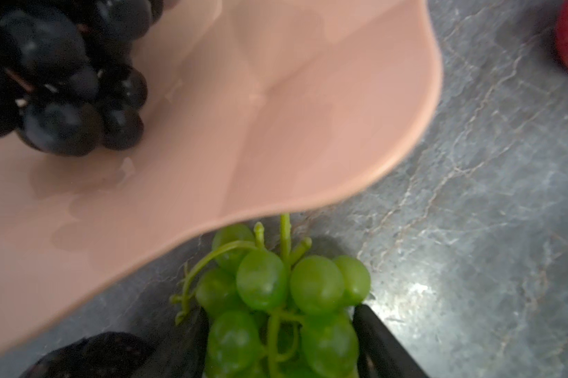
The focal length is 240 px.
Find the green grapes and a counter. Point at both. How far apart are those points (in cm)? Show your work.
Green grapes: at (262, 282), depth ≈ 7.9 cm
Counter: at (479, 234), depth ≈ 10.3 cm
Gap in the image plane ≈ 9.5 cm
Depth gap = 10.3 − 7.9 = 2.4 cm
Straight-line distance = √(gap in the image plane² + depth gap²) = √(9.5² + 2.4²) = 9.8 cm
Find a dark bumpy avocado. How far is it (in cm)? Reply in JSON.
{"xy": [82, 364], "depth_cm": 7.7}
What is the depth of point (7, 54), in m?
0.061
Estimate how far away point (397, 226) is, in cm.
10.6
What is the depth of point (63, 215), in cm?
7.4
